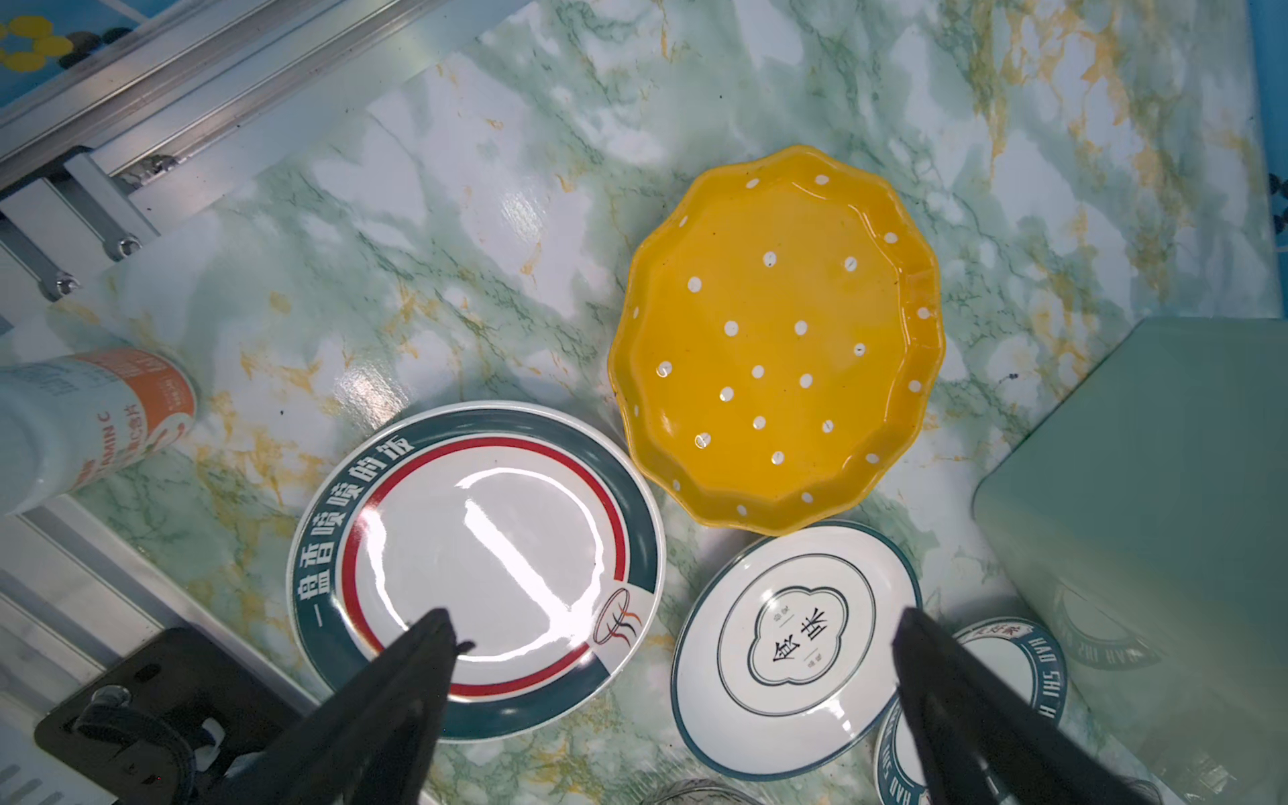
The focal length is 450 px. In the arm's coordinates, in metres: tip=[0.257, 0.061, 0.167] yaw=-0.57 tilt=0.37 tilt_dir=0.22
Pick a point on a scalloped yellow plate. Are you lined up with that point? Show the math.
Scalloped yellow plate: pixel (775, 359)
Spot straight below the gripper: (588, 409)
Offset right in the picture: about 0.107 m
Offset up in the picture: about 0.024 m
Picture right, in the arm's axes = (cos(yaw), sin(yaw)) = (cos(-0.57), sin(-0.57)) = (0.842, -0.540)
Picture up, in the arm's axes = (-sin(yaw), cos(yaw)) = (0.540, 0.842)
Move = offset right * picture right + offset up * picture up = 0.107 * (0.842, -0.540) + 0.024 * (0.540, 0.842) = (0.103, -0.038) m
Goal = tip + move = (0.257, 0.061) + (0.103, -0.038) = (0.360, 0.023) m
Distance to move = sqrt(0.103^2 + (-0.038)^2) = 0.110 m
Lined up (within 0.02 m)? 0.110 >= 0.02, so no
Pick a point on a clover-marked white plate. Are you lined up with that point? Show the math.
Clover-marked white plate: pixel (785, 683)
Spot straight below the gripper: (588, 409)
Offset right in the picture: about 0.128 m
Offset up in the picture: about -0.195 m
Picture right, in the arm's axes = (cos(yaw), sin(yaw)) = (cos(-0.57), sin(-0.57)) = (0.842, -0.540)
Picture up, in the arm's axes = (-sin(yaw), cos(yaw)) = (0.540, 0.842)
Move = offset right * picture right + offset up * picture up = 0.128 * (0.842, -0.540) + (-0.195) * (0.540, 0.842) = (0.002, -0.233) m
Goal = tip + move = (0.257, 0.061) + (0.002, -0.233) = (0.259, -0.172) m
Distance to move = sqrt(0.002^2 + (-0.233)^2) = 0.233 m
Lined up (within 0.02 m)? 0.233 >= 0.02, so no
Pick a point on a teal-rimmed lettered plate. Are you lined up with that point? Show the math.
Teal-rimmed lettered plate: pixel (490, 512)
Spot straight below the gripper: (588, 409)
Offset right in the picture: about -0.054 m
Offset up in the picture: about -0.050 m
Picture right, in the arm's axes = (cos(yaw), sin(yaw)) = (cos(-0.57), sin(-0.57)) = (0.842, -0.540)
Picture up, in the arm's axes = (-sin(yaw), cos(yaw)) = (0.540, 0.842)
Move = offset right * picture right + offset up * picture up = -0.054 * (0.842, -0.540) + (-0.050) * (0.540, 0.842) = (-0.072, -0.013) m
Goal = tip + move = (0.257, 0.061) + (-0.072, -0.013) = (0.185, 0.048) m
Distance to move = sqrt((-0.072)^2 + (-0.013)^2) = 0.073 m
Lined up (within 0.02 m)? 0.073 >= 0.02, so no
